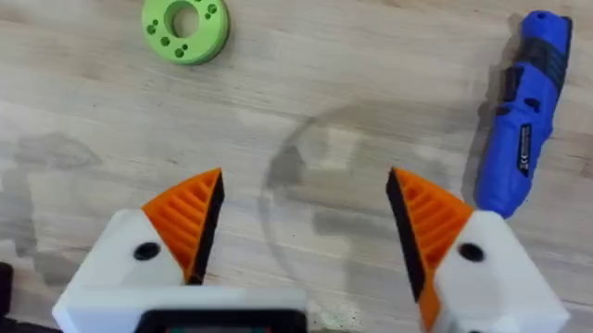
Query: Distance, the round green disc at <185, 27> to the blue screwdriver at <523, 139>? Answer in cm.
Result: I get 36.5 centimeters.
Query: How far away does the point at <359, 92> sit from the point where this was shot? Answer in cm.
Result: The camera is 37.0 centimeters from the point at <359, 92>.
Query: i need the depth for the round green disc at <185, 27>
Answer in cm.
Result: Around 37.0 centimeters.
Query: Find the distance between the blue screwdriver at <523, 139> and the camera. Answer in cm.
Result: It's roughly 32.3 centimeters from the lens.
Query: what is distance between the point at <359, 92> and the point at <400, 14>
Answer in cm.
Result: Straight line: 9.2 centimeters.
